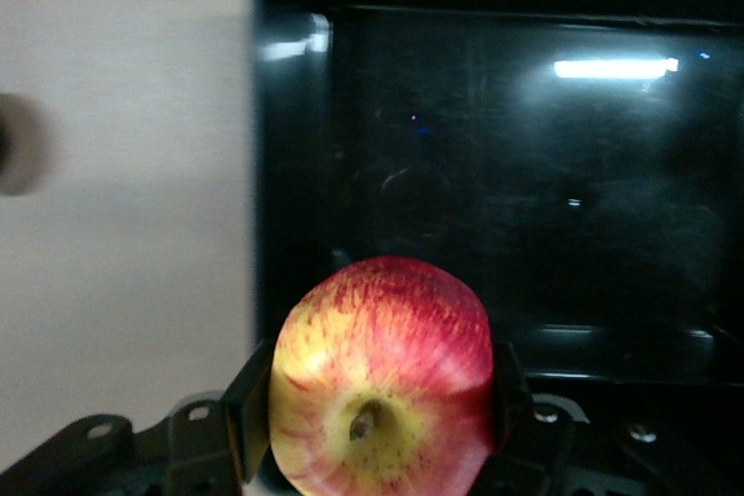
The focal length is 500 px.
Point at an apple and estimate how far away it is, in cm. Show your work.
Position in the image: (384, 373)
Endpoints: (270, 376), (492, 376)
Size in the image = 492 - 270 = 222 px
True size ≈ 6.1 cm
Distance = focal length × true size / size in the image = 500 × 6.1 / 222 = 13.7 cm
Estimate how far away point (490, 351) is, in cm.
14.4
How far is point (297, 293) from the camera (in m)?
0.260
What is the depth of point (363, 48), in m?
0.288
